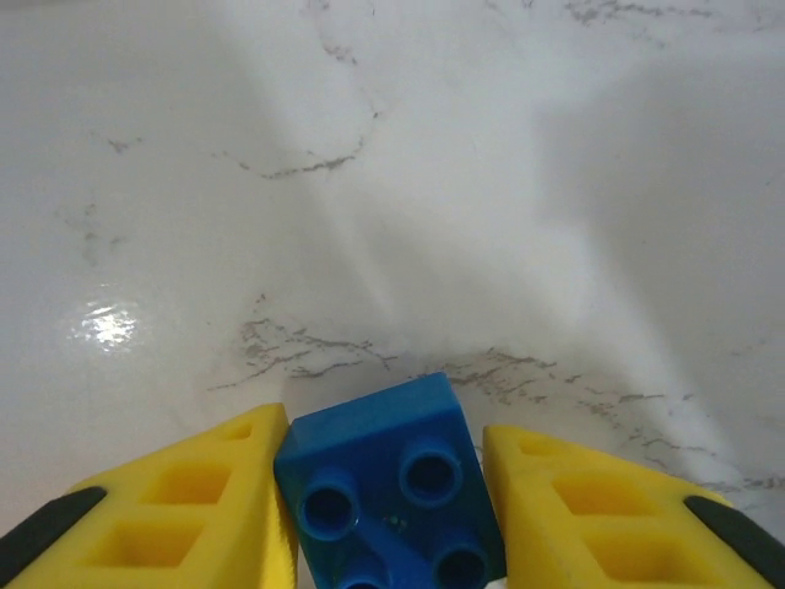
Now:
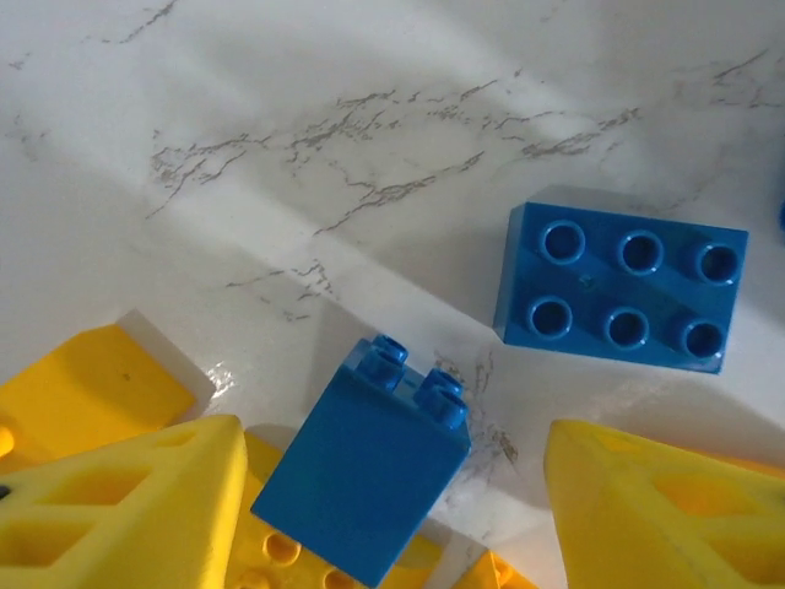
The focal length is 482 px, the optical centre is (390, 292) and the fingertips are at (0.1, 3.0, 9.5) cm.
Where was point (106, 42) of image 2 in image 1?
[243, 168]
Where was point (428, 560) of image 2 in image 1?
out of view
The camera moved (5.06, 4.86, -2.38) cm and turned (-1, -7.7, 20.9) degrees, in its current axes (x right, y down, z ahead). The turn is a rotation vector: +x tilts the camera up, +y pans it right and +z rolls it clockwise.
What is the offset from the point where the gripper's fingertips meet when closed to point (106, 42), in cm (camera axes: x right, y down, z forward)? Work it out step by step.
In image 1: (243, 168)
Lens distortion: small
With the camera's turn undone = (243, 168) rotated by (1, 7.7, -20.9) degrees = (275, 211)
Shift in x = 275 − 106 = 169 px
Pixels from centre = 275 − 390 = -115 px
Depth = (focal length × move right − pixels from centre × move ahead) / shift = (482 × 5.06 − (-115) × (-2.38)) / 169 = (2438.92 − 273.7) / 169 = 2165.22 / 169 = 12.8 cm
Right of the camera ≈ -7.7 cm
Down from the camera ≈ -6.7 cm
Offset = (right, down, depth) − fingertips = (-7.7, -6.7, 12.8) − (0.1, 3.0, 9.5) = (-7.8, -9.7, 3.3) cm
Between the fingers? no
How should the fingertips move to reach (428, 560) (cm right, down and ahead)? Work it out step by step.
In image 1: out of view, so can't triangulate
Depth ≈ 12.5 cm
Right of the camera = (x − centre x) × depth / focal length = (428 − 390) × 12.5 / 482 = 1.0 cm
Down from the camera = (y − centre y) × depth / focal length = (560 − 292) × 12.5 / 482 = 7.0 cm
Offset = (right, down, depth) − fingertips = (1.0, 7.0, 12.5) − (0.1, 3.0, 9.5) = (0.9, 4.0, 3.0) cm
Between the fingers? no
